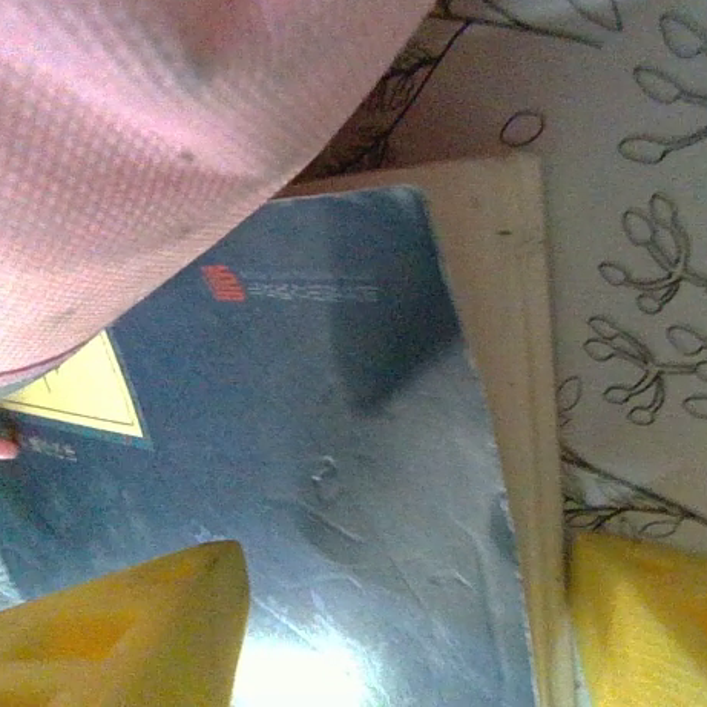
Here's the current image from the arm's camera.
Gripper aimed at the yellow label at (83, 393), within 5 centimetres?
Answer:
nope
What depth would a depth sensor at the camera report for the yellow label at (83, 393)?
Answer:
12.4 centimetres
